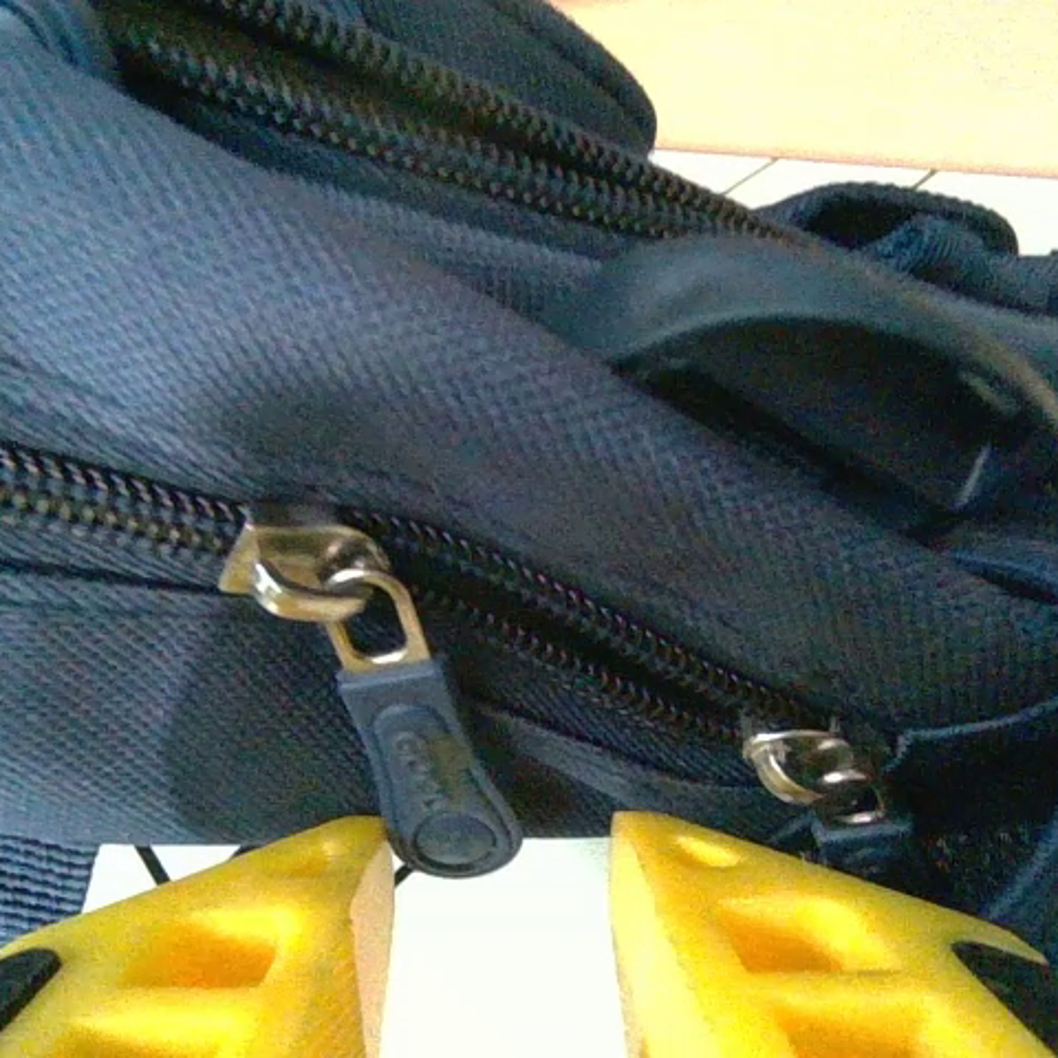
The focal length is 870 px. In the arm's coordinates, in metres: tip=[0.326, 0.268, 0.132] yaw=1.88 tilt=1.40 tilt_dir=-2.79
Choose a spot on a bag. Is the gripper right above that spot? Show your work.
Bag: at (214, 333)
Spot straight below the gripper: (496, 859)
Offset right in the picture ≈ -0.009 m
Offset up in the picture ≈ 0.010 m
Picture right, in the arm's axes = (cos(yaw), sin(yaw)) = (cos(1.88), sin(1.88)) = (-0.304, 0.953)
Picture up, in the arm's axes = (-sin(yaw), cos(yaw)) = (-0.953, -0.304)
Move = offset right × picture right + offset up × picture up = -0.009 × (-0.304, 0.953) + 0.010 × (-0.953, -0.304) = (-0.007, -0.012) m
Target = tip + move = (0.326, 0.268) + (-0.007, -0.012) = (0.319, 0.256) m
Length of the move = √((-0.007)² + (-0.012)²) = 0.014 m
Lined up (within 0.02 m)? 0.014 < 0.02, so yes
